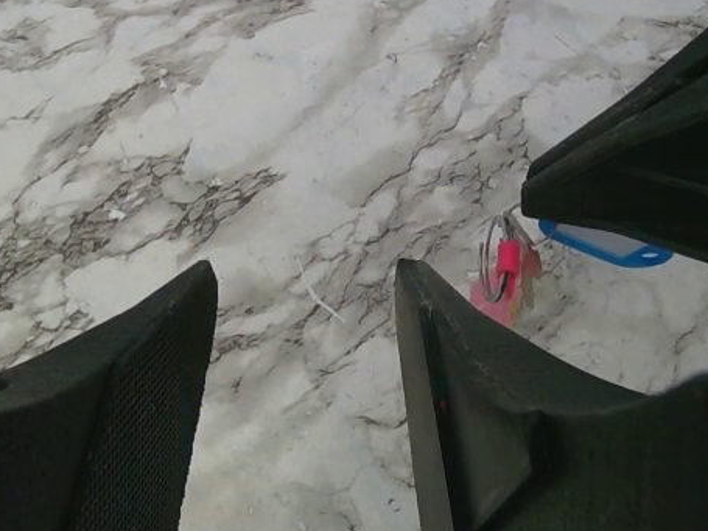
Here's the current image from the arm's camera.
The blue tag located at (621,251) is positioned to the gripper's right.
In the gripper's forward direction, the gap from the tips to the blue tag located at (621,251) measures 3.2 centimetres.
